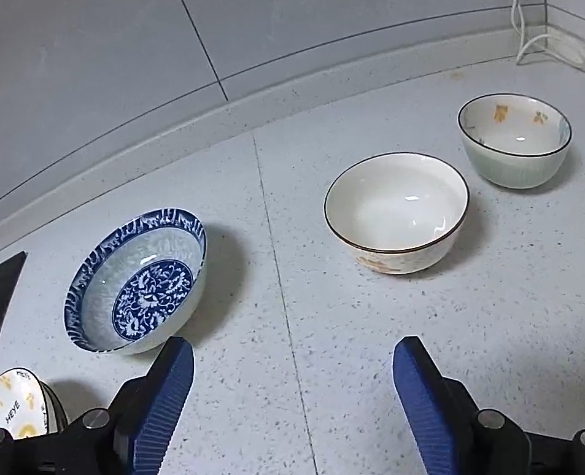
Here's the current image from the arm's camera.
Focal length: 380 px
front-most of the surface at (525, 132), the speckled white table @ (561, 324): the speckled white table @ (561, 324)
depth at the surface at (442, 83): 485 mm
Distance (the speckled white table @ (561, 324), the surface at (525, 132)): 201 mm
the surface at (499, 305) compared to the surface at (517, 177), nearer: the surface at (499, 305)
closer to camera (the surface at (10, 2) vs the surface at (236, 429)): the surface at (236, 429)
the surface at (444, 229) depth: 297 mm
